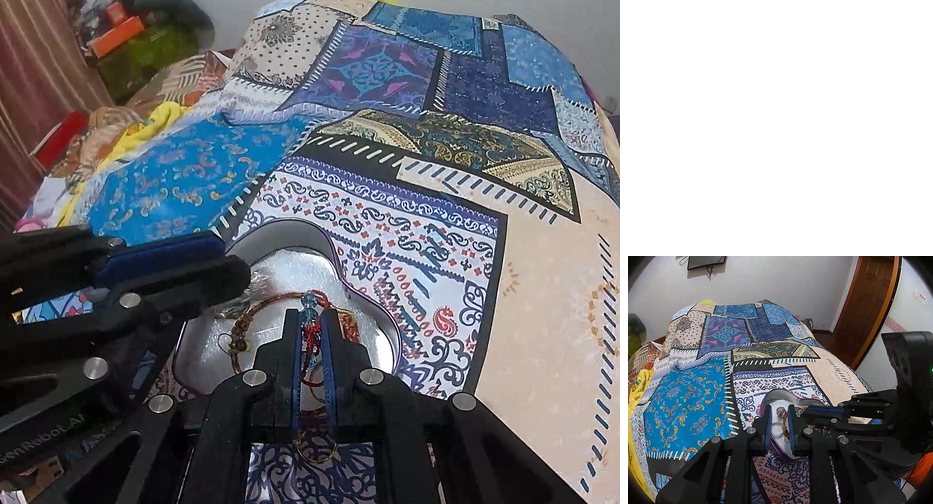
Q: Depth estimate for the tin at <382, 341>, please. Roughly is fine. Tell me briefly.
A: Roughly 13 centimeters.
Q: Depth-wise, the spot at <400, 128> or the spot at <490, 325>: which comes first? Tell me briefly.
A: Should be the spot at <490, 325>.
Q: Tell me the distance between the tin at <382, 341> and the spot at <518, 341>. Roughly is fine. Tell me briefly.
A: approx 8 centimeters
